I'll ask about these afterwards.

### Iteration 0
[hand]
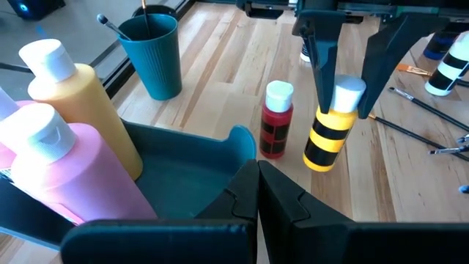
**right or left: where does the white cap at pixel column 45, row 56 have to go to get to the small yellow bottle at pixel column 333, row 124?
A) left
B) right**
B

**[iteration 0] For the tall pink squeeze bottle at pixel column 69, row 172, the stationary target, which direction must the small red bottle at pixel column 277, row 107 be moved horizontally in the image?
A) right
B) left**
B

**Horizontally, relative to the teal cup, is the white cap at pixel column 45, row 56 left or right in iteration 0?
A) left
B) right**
A


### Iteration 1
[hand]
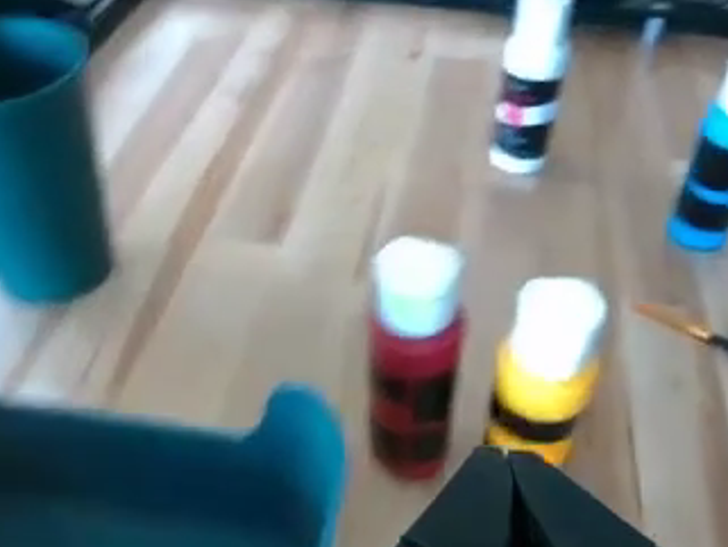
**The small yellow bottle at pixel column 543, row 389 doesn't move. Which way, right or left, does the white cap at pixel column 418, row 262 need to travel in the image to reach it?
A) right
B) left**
A

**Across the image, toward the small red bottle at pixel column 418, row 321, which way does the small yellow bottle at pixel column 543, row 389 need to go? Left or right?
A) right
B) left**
B


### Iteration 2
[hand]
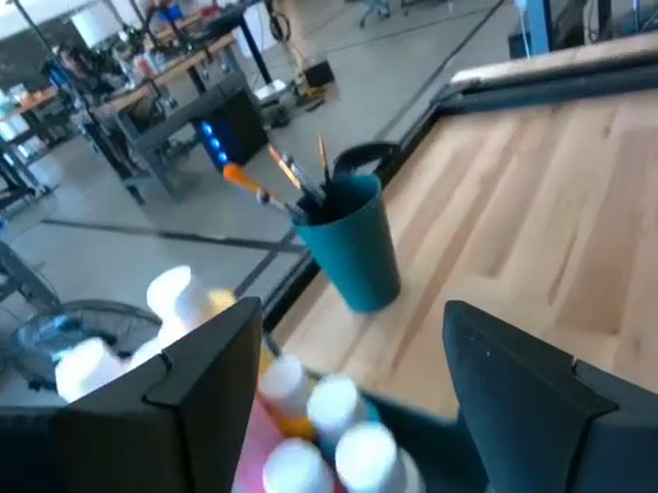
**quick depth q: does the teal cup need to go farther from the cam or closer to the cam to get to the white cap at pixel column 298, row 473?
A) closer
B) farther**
A

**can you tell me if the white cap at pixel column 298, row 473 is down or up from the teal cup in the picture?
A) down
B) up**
A

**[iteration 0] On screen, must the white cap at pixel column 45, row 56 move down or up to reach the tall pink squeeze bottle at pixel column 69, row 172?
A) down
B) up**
A

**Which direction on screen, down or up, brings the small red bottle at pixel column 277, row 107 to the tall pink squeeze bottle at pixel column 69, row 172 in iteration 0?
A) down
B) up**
A

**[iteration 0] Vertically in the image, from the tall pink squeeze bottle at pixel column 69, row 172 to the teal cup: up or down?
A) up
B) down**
A

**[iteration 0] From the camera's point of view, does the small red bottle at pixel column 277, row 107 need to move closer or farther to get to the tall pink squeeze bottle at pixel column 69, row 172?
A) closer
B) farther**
A

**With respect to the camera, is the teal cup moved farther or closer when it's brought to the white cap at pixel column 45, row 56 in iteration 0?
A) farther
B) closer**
B

